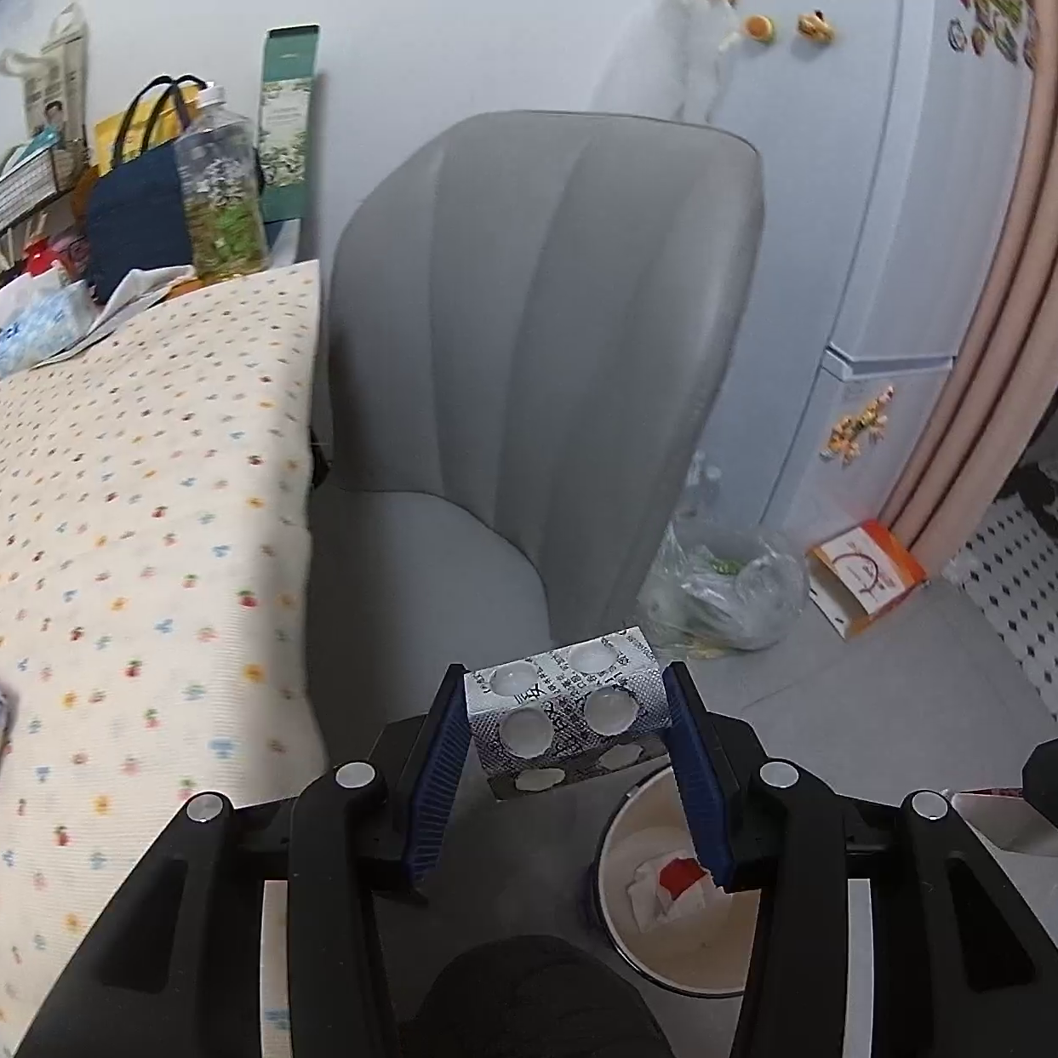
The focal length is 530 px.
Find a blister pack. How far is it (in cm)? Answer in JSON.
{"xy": [565, 707], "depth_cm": 11.1}
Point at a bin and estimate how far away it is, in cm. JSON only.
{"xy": [676, 903], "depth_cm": 54.9}
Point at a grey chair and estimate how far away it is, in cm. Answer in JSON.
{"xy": [540, 358], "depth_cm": 47.2}
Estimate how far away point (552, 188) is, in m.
0.418
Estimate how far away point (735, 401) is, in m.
0.989
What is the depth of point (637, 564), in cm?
39.3
